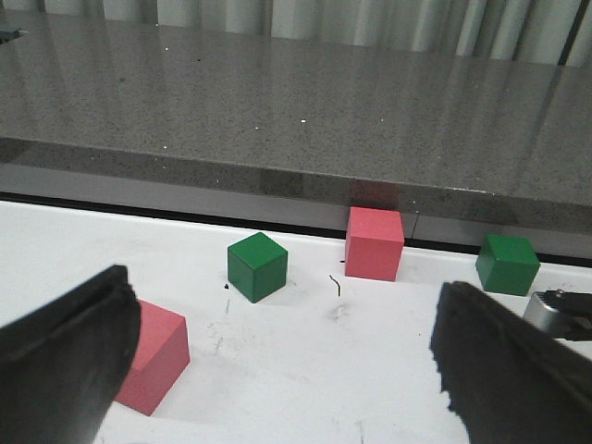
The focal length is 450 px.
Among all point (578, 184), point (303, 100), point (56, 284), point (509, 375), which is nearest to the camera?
point (509, 375)

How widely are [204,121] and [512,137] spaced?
1.479 feet

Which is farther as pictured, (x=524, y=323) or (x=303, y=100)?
(x=303, y=100)

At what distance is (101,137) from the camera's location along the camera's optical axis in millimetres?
587

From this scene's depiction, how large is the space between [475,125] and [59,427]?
72.0cm

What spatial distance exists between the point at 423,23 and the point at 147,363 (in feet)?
3.08

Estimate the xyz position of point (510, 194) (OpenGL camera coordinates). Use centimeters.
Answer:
(25.0, 0.8, -53.5)

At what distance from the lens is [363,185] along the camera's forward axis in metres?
0.55

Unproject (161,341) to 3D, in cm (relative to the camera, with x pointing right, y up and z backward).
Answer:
(-11.0, -11.4, -37.1)

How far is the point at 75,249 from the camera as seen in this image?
1.798 feet

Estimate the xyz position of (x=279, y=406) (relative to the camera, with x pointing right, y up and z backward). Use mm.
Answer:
(-15, -177, -394)

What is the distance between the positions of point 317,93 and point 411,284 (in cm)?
38.4

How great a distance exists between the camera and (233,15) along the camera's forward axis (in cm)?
107.2

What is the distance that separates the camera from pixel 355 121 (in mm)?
688

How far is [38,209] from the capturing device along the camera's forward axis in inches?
24.02

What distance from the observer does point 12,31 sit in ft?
3.14

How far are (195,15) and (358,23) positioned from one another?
38.9cm

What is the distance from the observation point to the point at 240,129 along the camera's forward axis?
0.64m

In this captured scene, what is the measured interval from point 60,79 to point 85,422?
788 millimetres

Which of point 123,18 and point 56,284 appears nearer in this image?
point 56,284

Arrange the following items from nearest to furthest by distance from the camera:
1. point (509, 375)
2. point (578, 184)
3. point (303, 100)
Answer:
1. point (509, 375)
2. point (578, 184)
3. point (303, 100)

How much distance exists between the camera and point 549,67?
3.328 ft

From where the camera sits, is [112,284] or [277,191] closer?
[112,284]
